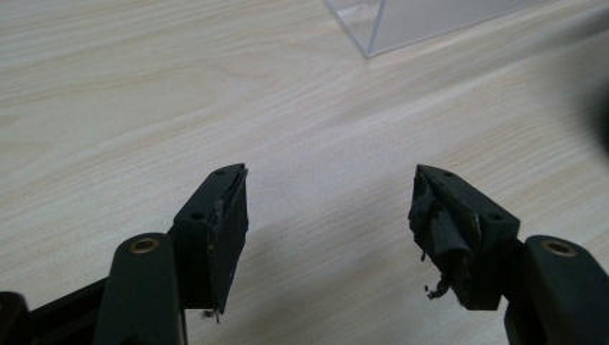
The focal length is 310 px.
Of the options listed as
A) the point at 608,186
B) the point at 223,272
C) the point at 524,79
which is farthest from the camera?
the point at 524,79

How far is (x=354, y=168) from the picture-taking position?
137mm

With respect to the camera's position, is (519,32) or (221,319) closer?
(221,319)

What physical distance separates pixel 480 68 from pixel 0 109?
0.240m

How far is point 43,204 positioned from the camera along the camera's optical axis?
127 millimetres

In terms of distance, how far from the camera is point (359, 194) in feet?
0.434

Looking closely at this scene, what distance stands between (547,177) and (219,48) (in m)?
0.172

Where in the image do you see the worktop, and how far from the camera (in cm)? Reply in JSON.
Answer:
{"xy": [144, 86], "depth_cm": 15.5}

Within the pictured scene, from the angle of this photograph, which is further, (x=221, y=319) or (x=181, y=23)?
(x=181, y=23)

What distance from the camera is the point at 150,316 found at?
47 millimetres

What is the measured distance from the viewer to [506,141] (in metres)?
0.145

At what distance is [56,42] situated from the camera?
0.167 m

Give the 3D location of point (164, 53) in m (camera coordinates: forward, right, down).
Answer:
(0.165, -0.075, -0.063)

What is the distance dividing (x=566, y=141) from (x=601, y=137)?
0.018 metres

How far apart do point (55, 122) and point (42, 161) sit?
21 millimetres

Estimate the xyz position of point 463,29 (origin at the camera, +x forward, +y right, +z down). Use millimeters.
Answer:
(177, 91, -82)

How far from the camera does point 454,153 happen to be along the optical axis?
0.466ft

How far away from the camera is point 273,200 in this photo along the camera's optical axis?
130 mm
